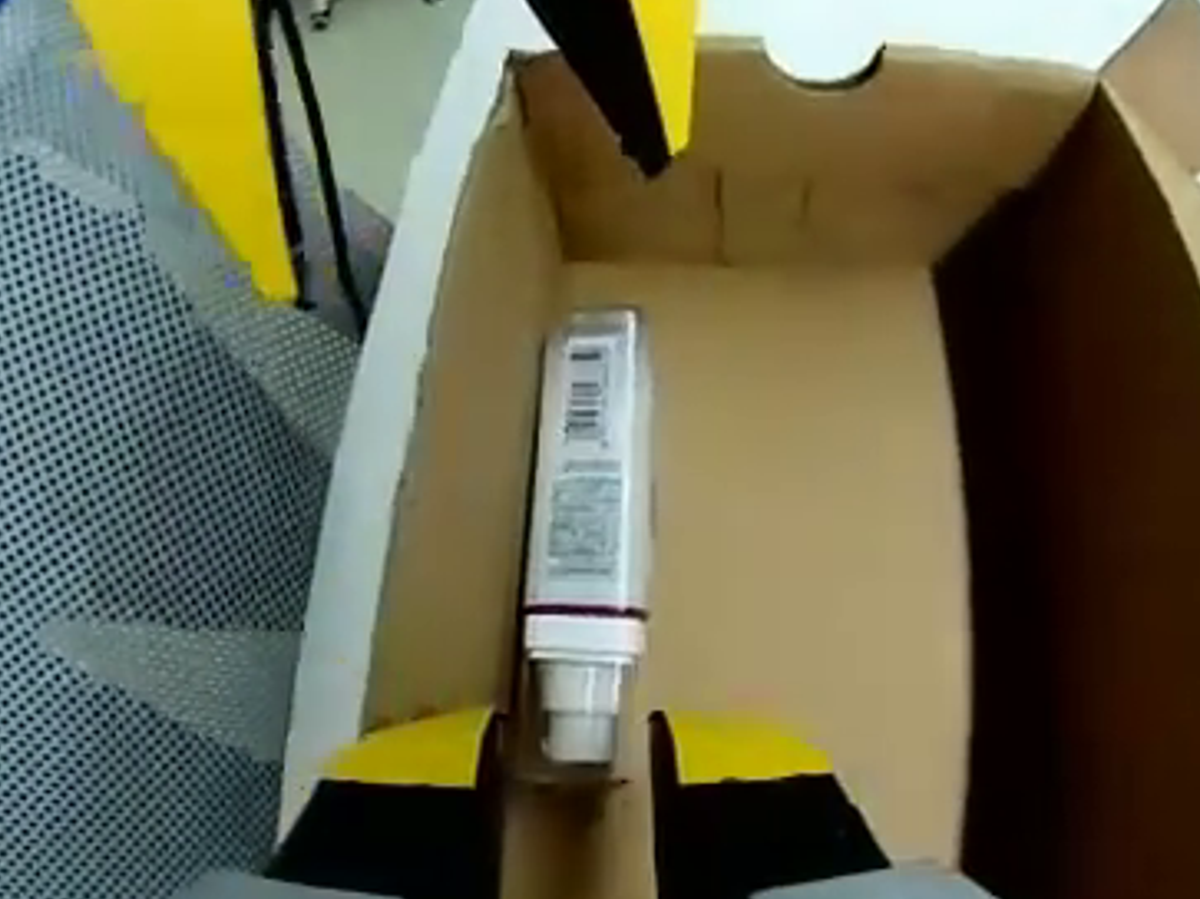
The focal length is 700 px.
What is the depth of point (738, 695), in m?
0.17
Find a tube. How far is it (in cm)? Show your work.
Position in the image: (593, 537)
Endpoints: (529, 533), (654, 543)
Size in the image = sqrt((654 - 529)**2 + (543 - 533)**2) = 125 px
Real size ~ 3.0 cm
Depth = focal length * real size / size in the image = 700 * 3.0 / 125 = 16.8 cm
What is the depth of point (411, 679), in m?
0.11
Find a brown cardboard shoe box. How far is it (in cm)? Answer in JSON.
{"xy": [1042, 510], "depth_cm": 15.5}
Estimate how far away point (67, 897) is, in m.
0.13
